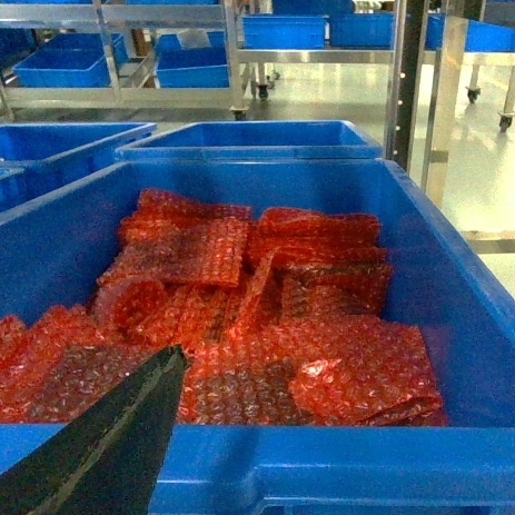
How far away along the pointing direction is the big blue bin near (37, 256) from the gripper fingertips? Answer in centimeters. The axial distance from the jaws to the big blue bin near (37, 256) is 24.0 cm.
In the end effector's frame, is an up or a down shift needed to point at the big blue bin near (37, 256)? In gripper coordinates, pointing straight at the big blue bin near (37, 256) requires the gripper to move down.
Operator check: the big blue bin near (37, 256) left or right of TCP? The lateral correction needed for the big blue bin near (37, 256) is to the left.
